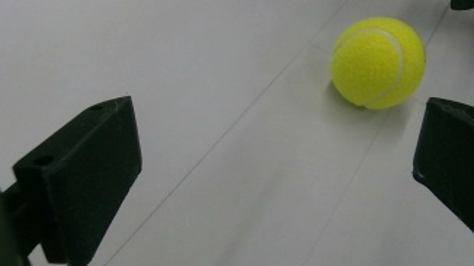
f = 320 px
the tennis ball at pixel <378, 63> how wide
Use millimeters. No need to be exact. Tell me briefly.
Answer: Roughly 62 mm.
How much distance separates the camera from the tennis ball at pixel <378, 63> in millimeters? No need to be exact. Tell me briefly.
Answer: About 207 mm from the camera.
